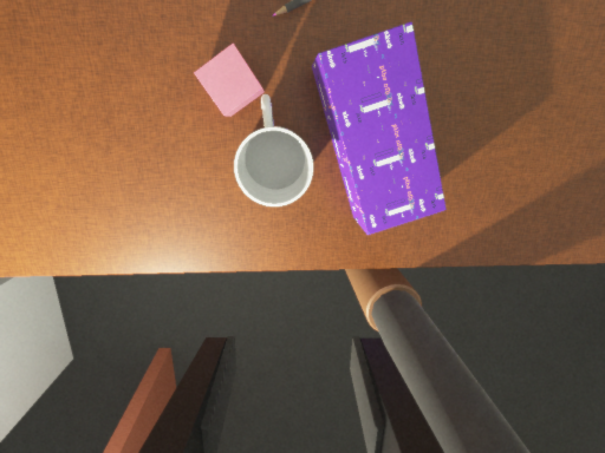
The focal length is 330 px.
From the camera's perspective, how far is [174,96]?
0.415 metres

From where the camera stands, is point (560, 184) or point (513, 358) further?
point (513, 358)

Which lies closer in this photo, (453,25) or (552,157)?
(453,25)

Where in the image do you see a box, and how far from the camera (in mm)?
[381,127], 364 mm

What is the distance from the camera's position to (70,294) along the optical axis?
59.24 inches

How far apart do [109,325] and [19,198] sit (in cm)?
135.2

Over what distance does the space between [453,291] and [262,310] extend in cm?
95.8

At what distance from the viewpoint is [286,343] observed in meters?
1.667

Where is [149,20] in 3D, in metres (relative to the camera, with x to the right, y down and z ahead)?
(-0.182, -0.246, 0.388)

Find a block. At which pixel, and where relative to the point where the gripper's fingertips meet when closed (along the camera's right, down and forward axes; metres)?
[229, 80], offset (-0.079, -0.202, 0.265)

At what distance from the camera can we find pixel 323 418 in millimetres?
1835

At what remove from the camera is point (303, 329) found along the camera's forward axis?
164.8 centimetres

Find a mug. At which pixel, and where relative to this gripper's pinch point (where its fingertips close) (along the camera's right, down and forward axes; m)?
[273, 163], offset (-0.037, -0.125, 0.346)

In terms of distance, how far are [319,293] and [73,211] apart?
125.6 centimetres

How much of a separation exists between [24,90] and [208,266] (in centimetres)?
31.7

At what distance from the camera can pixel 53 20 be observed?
15.02 inches

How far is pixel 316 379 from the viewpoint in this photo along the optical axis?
1749 mm

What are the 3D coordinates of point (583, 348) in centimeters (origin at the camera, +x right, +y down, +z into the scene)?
(155.8, 67.9, 180.7)

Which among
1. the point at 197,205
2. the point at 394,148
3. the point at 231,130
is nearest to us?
the point at 394,148

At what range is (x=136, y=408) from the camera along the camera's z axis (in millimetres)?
1278
